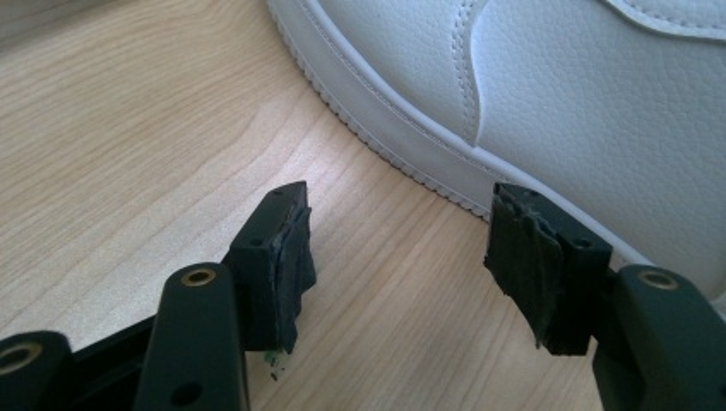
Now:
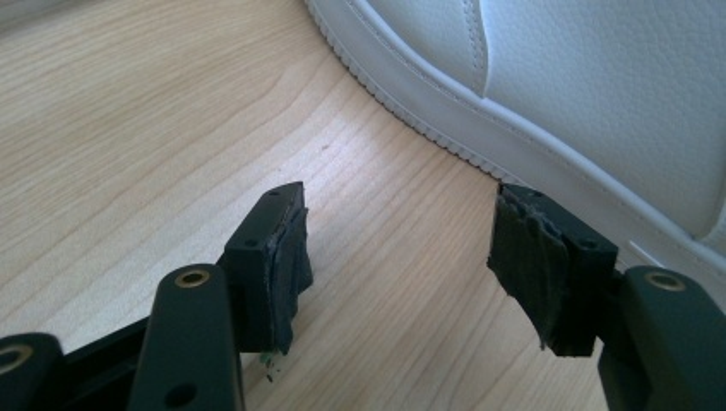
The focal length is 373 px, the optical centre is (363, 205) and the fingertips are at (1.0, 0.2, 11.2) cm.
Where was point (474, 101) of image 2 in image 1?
[464, 149]
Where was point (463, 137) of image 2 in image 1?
[453, 183]
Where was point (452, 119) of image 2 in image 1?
[442, 164]
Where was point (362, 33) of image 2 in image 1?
[341, 71]
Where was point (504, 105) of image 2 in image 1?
[497, 155]
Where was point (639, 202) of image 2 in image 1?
[642, 261]
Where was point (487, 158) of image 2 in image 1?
[478, 203]
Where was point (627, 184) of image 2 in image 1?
[630, 242]
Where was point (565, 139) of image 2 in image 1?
[564, 193]
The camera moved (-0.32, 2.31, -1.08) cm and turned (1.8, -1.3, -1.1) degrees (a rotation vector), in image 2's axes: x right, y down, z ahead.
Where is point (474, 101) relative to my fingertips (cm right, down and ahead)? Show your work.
Match in image 1: (464, 149)
Lens distortion: small
Without the rotation = (464, 149) rotated by (-1.8, 1.3, 1.1) degrees = (474, 163)
Disparity in y = 163 - 101 = 62 px
Pixels from centre = 163 - 205 = -42 px
Depth = (focal length × move down - pixels from centre × move ahead) / disparity = (373 × 2.31 - (-42) × (-1.08)) / 62 = (861.63 - 45.36) / 62 = 816.27 / 62 = 13.2 cm
Right of the camera = (x - centre x) × depth / focal length = (474 - 363) × 13.2 / 373 = 3.9 cm
Down from the camera = (y - centre y) × depth / focal length = (101 - 205) × 13.2 / 373 = -3.7 cm
From the fingertips = (right, down, depth) - fingertips = (3.9, -3.7, 13.2) - (1.0, 0.2, 11.2) = (2.9, -3.9, 2.0) cm
Between the fingers? no
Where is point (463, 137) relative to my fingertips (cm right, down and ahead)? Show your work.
Match in image 1: (453, 183)
Lens distortion: small
Without the rotation = (453, 183) rotated by (-1.8, 1.3, 1.1) degrees = (462, 196)
Disparity in y = 196 - 137 = 59 px
Pixels from centre = 196 - 205 = -9 px
Depth = (focal length × move down - pixels from centre × move ahead) / disparity = (373 × 2.31 - (-9) × (-1.08)) / 59 = (861.63 - 9.72) / 59 = 851.91 / 59 = 14.4 cm
Right of the camera = (x - centre x) × depth / focal length = (463 - 363) × 14.4 / 373 = 3.9 cm
Down from the camera = (y - centre y) × depth / focal length = (137 - 205) × 14.4 / 373 = -2.6 cm
From the fingertips = (right, down, depth) - fingertips = (3.9, -2.6, 14.4) - (1.0, 0.2, 11.2) = (2.9, -2.8, 3.2) cm
Between the fingers? no
